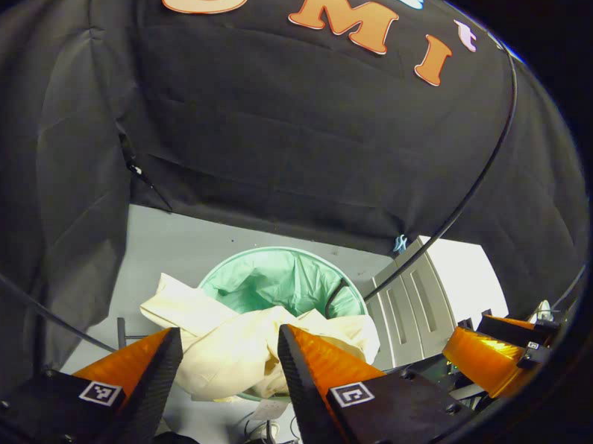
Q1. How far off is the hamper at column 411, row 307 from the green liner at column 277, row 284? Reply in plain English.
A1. Measured point to point, the green liner at column 277, row 284 and the hamper at column 411, row 307 are 45.2 cm apart.

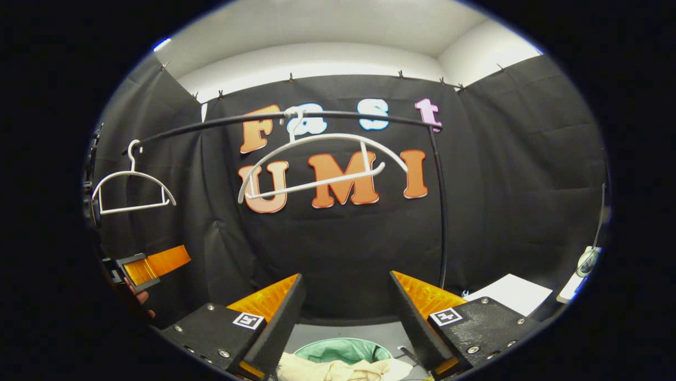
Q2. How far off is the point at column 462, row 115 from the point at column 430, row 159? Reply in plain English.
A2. Measured point to point, the point at column 430, row 159 and the point at column 462, row 115 are 57.5 cm apart.

